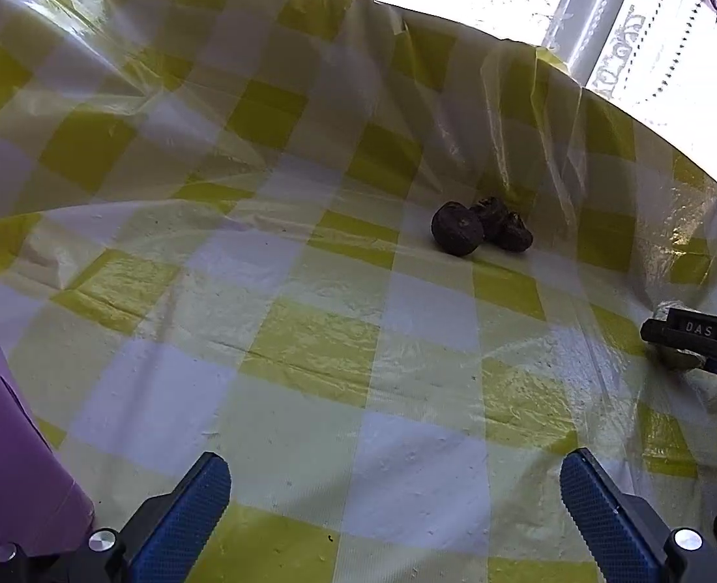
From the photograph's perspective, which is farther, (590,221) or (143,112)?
(590,221)

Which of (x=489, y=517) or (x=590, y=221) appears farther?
(x=590, y=221)

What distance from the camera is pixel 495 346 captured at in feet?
0.726

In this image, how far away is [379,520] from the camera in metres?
0.126

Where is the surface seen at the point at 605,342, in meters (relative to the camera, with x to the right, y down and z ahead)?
(0.185, 0.034, 0.259)

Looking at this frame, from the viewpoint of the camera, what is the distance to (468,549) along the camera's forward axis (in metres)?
0.122

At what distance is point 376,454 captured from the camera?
0.149 metres

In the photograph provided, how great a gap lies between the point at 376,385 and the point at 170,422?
91 mm

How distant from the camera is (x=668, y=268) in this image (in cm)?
31.6

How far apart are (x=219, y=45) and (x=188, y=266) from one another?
8.96 inches

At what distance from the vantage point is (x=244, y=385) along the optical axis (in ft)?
0.525

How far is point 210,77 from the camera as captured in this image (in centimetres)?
30.5

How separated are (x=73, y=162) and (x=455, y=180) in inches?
12.28

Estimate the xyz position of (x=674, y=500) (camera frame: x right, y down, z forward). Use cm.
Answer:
(18.0, 11.4, 15.3)

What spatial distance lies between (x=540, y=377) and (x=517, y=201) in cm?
19.0

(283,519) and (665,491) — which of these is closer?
(283,519)

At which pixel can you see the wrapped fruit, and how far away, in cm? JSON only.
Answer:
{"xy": [678, 359], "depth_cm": 24.5}

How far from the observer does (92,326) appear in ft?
0.527
